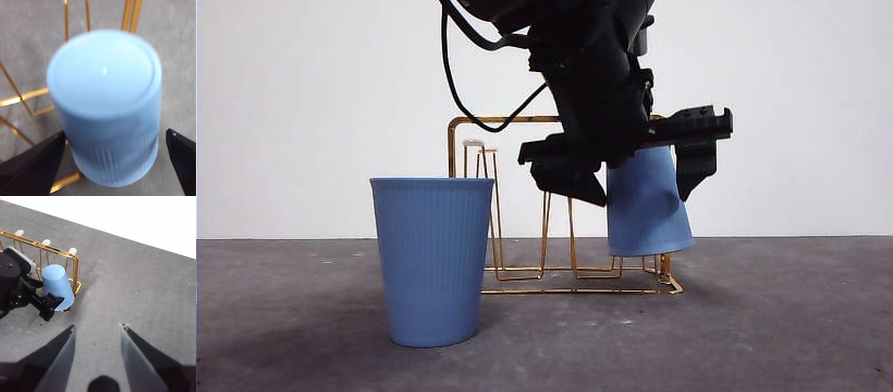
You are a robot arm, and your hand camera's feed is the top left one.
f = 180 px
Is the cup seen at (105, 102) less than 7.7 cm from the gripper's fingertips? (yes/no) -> Yes.
